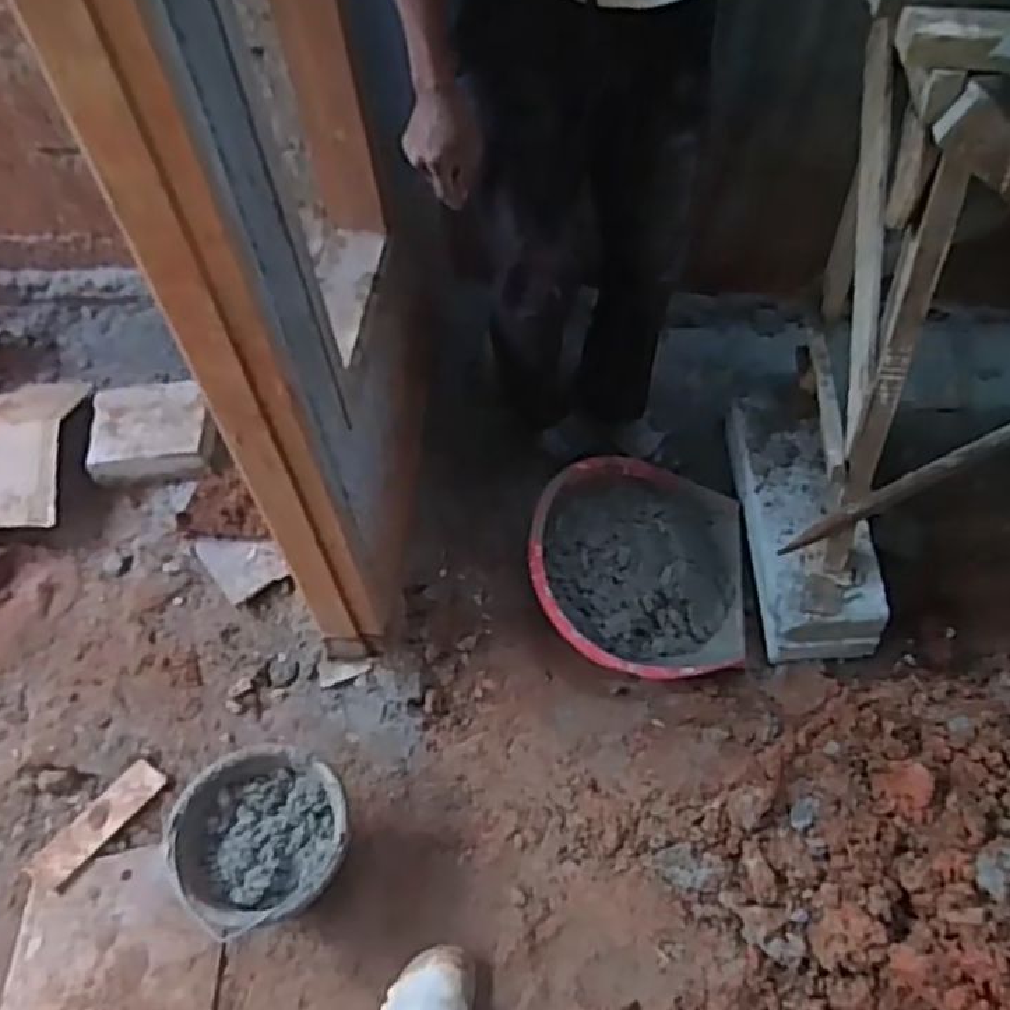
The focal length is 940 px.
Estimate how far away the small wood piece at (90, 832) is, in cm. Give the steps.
Opposite edges: (34, 885), (157, 767)
Real span ≈ 26.9 cm
Apparent span = √((157 − 34)² + (885 − 767)²) = 170 px
Depth = focal length × real span / apparent span = 940 × 26.9 / 170 = 148.7 cm
